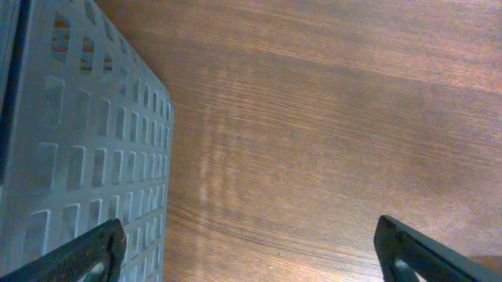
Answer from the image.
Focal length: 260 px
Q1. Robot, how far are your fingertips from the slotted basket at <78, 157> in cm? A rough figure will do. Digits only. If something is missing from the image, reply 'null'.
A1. 13

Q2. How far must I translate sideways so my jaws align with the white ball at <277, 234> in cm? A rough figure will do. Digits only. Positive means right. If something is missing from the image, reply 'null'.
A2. null

